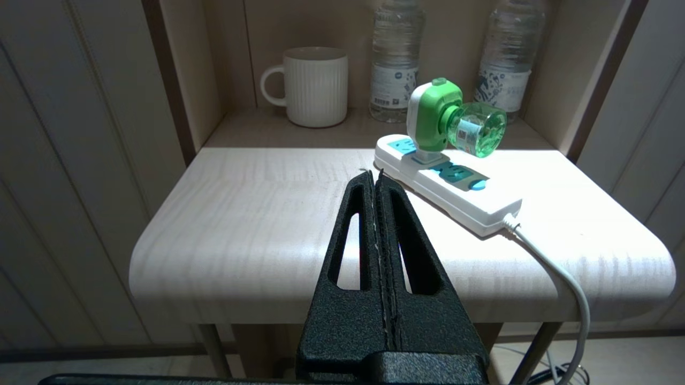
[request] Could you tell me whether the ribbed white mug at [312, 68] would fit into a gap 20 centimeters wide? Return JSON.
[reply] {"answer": true}
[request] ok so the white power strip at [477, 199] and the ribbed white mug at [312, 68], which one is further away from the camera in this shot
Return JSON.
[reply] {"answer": "ribbed white mug"}
